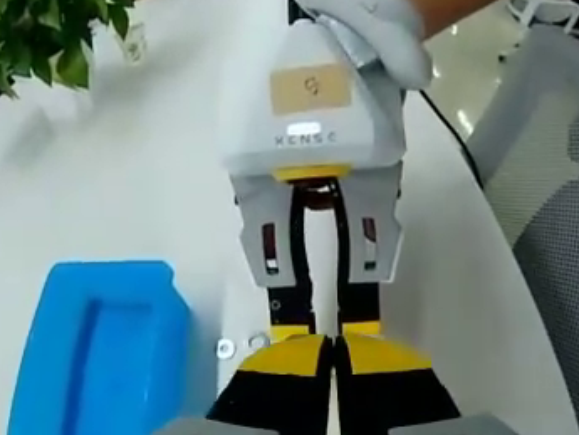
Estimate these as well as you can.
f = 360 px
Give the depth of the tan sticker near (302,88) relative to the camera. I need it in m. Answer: The tan sticker near (302,88) sits about 0.108m away.
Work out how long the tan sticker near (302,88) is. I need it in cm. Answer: Best guess, 2.5cm.
